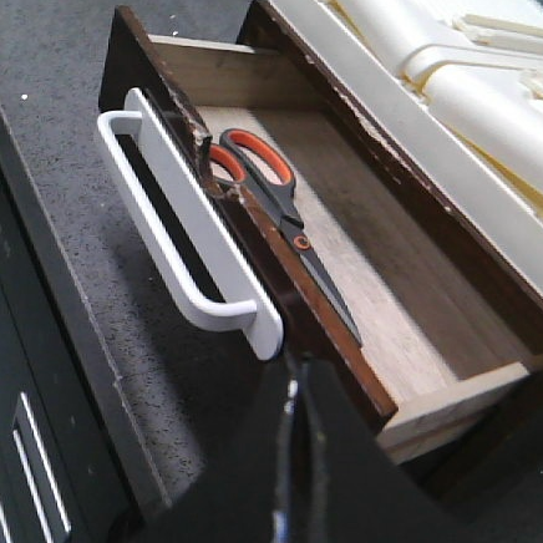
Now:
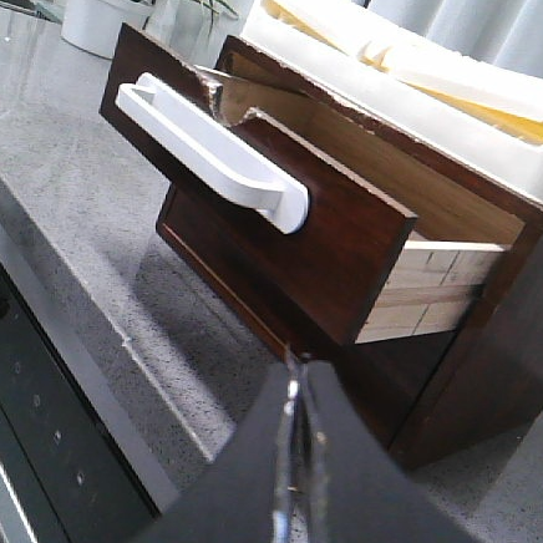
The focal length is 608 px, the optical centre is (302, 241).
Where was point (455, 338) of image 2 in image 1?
[459, 449]
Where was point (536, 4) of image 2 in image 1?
out of view
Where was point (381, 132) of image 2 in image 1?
[408, 186]
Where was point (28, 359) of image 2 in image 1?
[47, 336]
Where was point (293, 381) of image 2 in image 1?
on the gripper
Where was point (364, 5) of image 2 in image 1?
out of view
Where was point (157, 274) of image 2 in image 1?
hidden
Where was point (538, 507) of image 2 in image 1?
out of view
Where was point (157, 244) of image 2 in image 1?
hidden
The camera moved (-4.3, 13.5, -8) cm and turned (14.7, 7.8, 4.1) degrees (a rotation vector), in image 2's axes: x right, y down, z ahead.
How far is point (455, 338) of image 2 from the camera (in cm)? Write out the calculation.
Match in image 1: (459, 449)
Lens distortion: small
With the camera's turn undone = (459, 449) rotated by (-14.7, -7.8, -4.1) degrees = (409, 624)
Disparity in y = 624 - 338 = 286 px
Pixels from centre = 624 - 241 = 383 px
Depth = (focal length * move down - pixels from centre * move ahead) / disparity = (608 * 13.5 - 383 * (-8)) / 286 = (8208 - (-3064)) / 286 = 11272 / 286 = 39.4 cm
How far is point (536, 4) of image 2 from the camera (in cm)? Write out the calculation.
Match in image 1: out of view, so can't triangulate
Estimated depth ≈ 89.7 cm
